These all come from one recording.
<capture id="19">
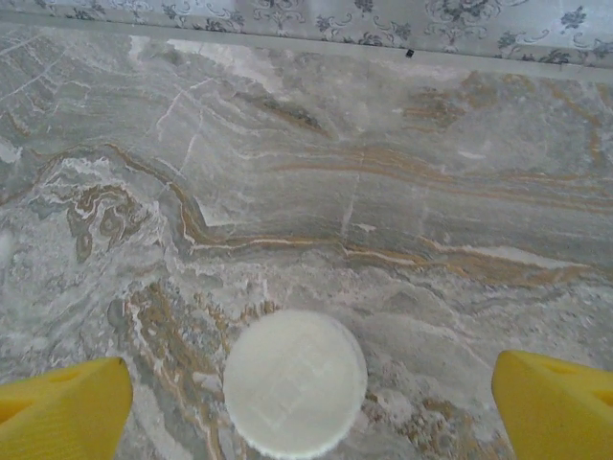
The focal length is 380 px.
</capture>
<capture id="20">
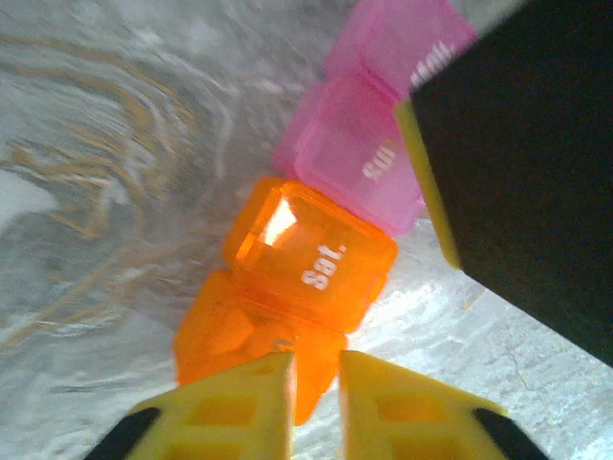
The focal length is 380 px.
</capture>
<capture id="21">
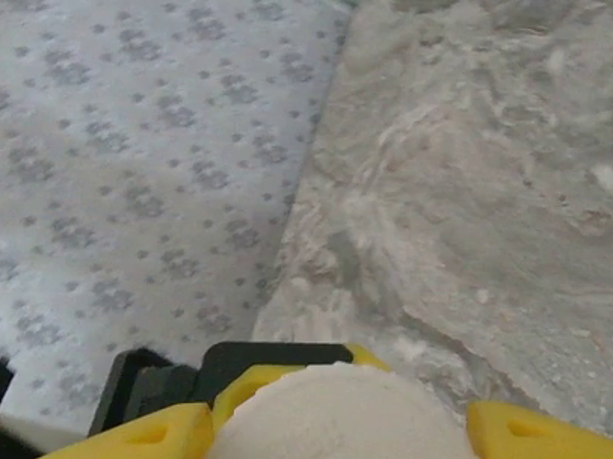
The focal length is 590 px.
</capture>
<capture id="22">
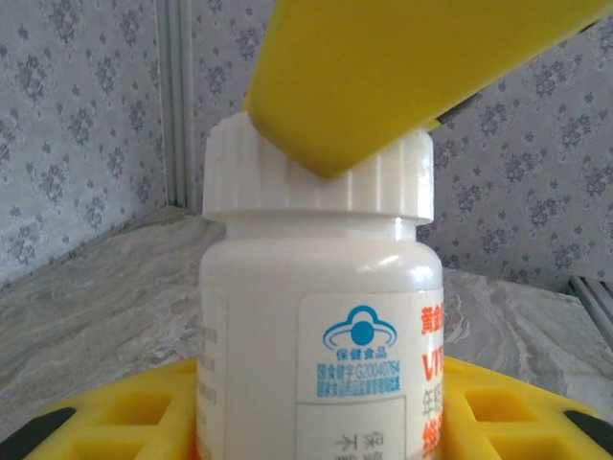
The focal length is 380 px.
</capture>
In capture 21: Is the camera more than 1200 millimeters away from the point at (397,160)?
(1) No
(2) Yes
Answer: (1) No
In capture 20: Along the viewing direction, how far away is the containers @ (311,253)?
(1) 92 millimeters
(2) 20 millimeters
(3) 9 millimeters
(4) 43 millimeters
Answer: (1) 92 millimeters
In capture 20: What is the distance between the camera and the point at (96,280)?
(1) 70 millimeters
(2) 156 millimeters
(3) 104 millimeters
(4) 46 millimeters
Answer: (3) 104 millimeters
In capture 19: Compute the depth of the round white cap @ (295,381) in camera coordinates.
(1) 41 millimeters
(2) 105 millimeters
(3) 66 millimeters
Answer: (2) 105 millimeters
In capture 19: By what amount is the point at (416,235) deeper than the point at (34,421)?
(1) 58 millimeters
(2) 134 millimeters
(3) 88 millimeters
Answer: (2) 134 millimeters
